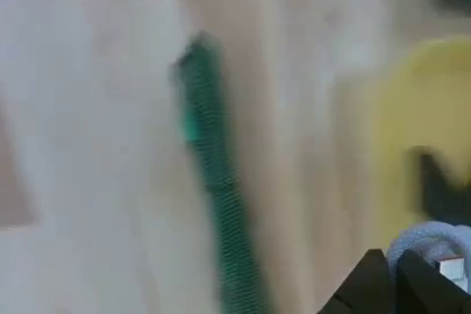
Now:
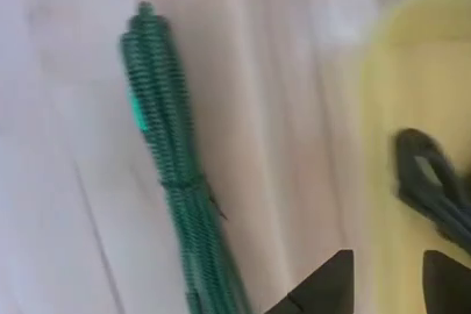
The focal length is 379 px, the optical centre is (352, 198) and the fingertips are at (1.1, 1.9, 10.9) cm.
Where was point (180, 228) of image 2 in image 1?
[219, 227]
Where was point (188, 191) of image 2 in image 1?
[228, 195]
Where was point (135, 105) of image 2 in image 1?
[187, 121]
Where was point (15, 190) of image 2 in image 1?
[70, 193]
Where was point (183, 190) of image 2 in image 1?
[224, 194]
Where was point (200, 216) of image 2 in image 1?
[237, 217]
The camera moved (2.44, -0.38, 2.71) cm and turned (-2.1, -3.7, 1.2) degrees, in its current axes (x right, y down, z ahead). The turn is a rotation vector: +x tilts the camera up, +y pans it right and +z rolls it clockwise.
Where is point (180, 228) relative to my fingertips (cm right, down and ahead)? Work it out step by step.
In image 1: (219, 227)
Lens distortion: small
With the camera's turn undone = (219, 227) rotated by (2.1, 3.7, -1.2) degrees = (247, 215)
Parallax in x = 247 − 180 = 67 px
Pixels from centre = 247 − 352 = -105 px
Depth = (focal length × move right − pixels from centre × move ahead) / parallax = (379 × 2.44 − (-105) × 2.71) / 67 = (924.76 − (-284.55)) / 67 = 1209.31 / 67 = 18.0 cm
Right of the camera = (x − centre x) × depth / focal length = (180 − 352) × 18.0 / 379 = -8.2 cm
Down from the camera = (y − centre y) × depth / focal length = (228 − 198) × 18.0 / 379 = 1.4 cm
Offset = (right, down, depth) − fingertips = (-8.2, 1.4, 18.0) − (1.1, 1.9, 10.9) = (-9.3, -0.5, 7.1) cm
Would closing now pinch that exact spot? no
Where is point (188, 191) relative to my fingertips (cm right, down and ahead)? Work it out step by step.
In image 1: (228, 195)
Lens distortion: small
With the camera's turn undone = (228, 195) rotated by (2.1, 3.7, -1.2) degrees = (254, 184)
Parallax in x = 254 − 188 = 66 px
Pixels from centre = 254 − 352 = -98 px
Depth = (focal length × move right − pixels from centre × move ahead) / parallax = (379 × 2.44 − (-98) × 2.71) / 66 = (924.76 − (-265.58)) / 66 = 1190.34 / 66 = 18.0 cm
Right of the camera = (x − centre x) × depth / focal length = (188 − 352) × 18.0 / 379 = -7.8 cm
Down from the camera = (y − centre y) × depth / focal length = (191 − 198) × 18.0 / 379 = -0.3 cm
Offset = (right, down, depth) − fingertips = (-7.8, -0.3, 18.0) − (1.1, 1.9, 10.9) = (-8.9, -2.2, 7.1) cm
Would closing now pinch that exact spot? no
